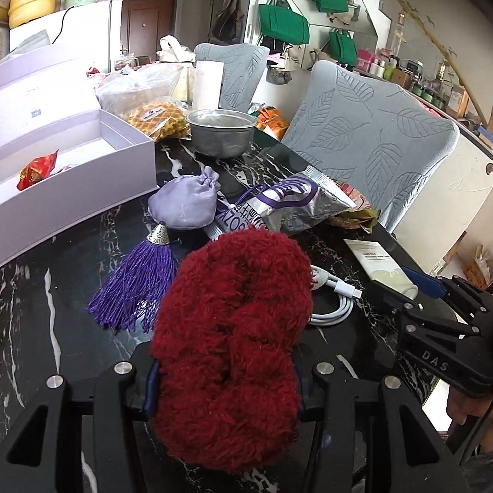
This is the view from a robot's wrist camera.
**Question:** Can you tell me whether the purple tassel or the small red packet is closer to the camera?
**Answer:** the purple tassel

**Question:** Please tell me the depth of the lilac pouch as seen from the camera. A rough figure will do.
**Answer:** 186 millimetres

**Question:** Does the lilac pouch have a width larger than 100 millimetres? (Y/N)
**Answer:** N

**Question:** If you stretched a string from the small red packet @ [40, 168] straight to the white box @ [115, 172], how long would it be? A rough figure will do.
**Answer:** 130 millimetres

